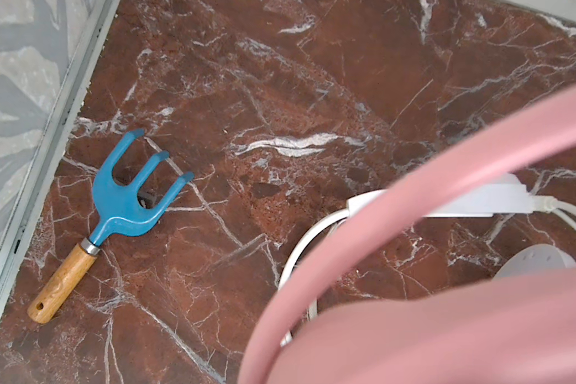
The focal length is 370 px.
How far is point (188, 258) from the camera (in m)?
0.363
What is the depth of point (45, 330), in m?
0.369
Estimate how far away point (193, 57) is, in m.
0.380
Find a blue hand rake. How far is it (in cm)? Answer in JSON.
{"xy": [124, 217], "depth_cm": 35.1}
